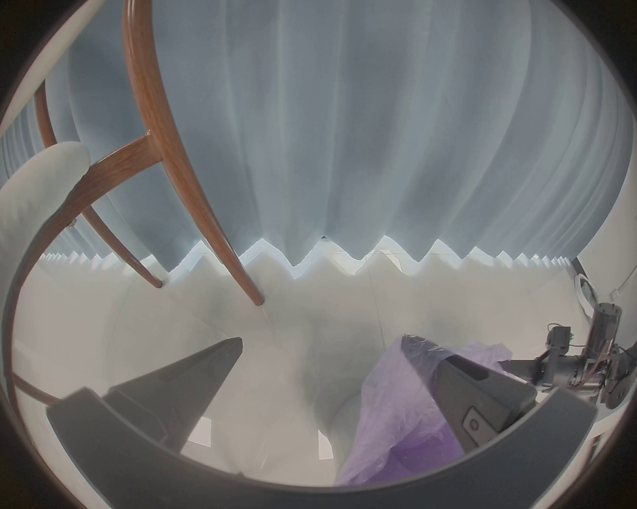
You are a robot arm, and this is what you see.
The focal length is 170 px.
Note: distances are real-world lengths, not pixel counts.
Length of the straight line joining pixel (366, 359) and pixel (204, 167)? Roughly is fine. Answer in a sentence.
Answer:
A string stretched from pixel (366, 359) to pixel (204, 167) would measure 55 centimeters.
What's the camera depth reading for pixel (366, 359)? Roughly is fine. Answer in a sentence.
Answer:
In this image, the depth of pixel (366, 359) is roughly 35 centimeters.
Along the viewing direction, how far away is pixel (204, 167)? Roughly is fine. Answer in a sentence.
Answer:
From where the picture was taken, pixel (204, 167) is about 29 centimeters away.
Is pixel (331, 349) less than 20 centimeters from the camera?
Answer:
no
